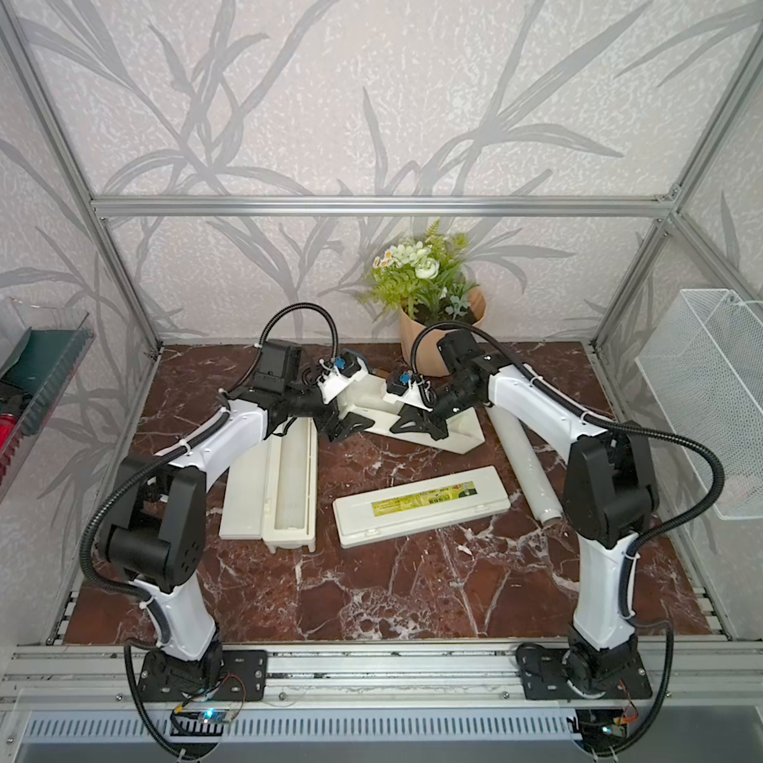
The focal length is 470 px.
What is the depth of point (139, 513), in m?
0.520
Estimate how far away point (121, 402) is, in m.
1.125
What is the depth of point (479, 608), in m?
0.820
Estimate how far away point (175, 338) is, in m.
1.257
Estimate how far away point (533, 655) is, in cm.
76.4
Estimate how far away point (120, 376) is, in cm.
112.5
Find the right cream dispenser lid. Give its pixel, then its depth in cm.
(441, 501), 91.5 cm
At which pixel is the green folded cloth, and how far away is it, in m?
(61, 350), 0.714 m
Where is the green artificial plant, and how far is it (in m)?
(430, 275), 0.938 m
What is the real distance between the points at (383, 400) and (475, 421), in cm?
30.6
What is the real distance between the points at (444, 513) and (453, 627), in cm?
19.8
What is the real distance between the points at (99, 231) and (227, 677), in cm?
88.5
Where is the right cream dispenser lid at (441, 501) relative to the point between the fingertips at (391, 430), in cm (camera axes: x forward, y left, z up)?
2.5, -10.0, -14.2
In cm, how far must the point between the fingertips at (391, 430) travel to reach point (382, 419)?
4.3
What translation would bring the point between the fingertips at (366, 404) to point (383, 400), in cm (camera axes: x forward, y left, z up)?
-7.9, -2.7, 1.0
